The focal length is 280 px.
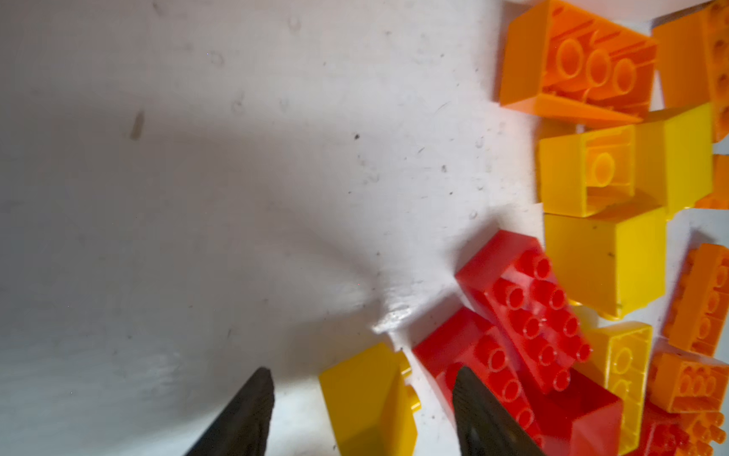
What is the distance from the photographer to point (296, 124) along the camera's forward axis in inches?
3.80

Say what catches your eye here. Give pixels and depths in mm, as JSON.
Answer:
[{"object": "yellow lego", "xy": [365, 414], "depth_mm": 93}]

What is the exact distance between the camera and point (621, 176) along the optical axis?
12.7 cm

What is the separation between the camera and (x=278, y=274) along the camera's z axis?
102 mm

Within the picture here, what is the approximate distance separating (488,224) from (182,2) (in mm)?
134

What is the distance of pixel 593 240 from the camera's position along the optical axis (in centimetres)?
12.2

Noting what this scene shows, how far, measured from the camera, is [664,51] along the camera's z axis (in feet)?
0.493

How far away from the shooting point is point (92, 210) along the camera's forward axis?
81 mm

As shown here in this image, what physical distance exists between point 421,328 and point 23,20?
0.509 ft

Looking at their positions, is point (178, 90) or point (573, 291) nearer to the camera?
point (178, 90)

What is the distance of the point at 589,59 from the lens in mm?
110

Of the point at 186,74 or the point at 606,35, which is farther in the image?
the point at 606,35

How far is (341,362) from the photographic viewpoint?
0.379 feet

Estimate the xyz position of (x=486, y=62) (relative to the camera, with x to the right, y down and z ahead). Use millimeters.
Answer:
(51, -65, 118)

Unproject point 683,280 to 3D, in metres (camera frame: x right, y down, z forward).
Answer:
(0.206, 0.032, 0.188)

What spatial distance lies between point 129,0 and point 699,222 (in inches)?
12.24

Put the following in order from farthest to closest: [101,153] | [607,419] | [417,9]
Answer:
[607,419] → [417,9] → [101,153]

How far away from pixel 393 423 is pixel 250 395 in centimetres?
4.7
